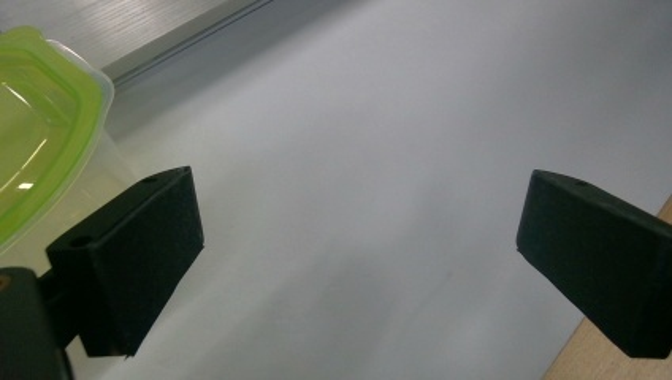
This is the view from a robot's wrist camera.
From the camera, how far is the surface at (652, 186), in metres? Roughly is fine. 0.16m.
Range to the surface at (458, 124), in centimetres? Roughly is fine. 18cm.
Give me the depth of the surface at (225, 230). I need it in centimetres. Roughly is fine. 15cm.
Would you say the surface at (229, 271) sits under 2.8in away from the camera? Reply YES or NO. NO.
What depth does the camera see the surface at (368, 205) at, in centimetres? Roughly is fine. 16cm.
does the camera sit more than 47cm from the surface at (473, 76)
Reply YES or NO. NO.
